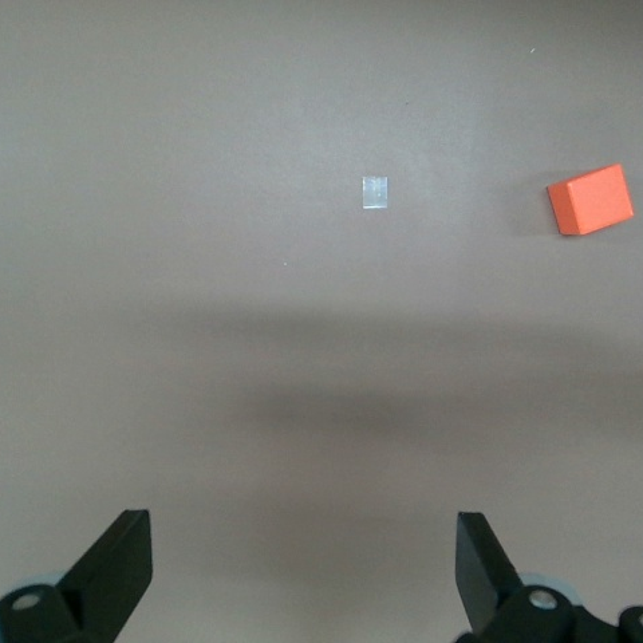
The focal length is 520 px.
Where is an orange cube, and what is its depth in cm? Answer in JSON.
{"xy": [591, 201], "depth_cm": 45.7}
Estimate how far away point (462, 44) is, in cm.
47.3
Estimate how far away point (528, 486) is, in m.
0.56
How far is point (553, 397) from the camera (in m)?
0.54
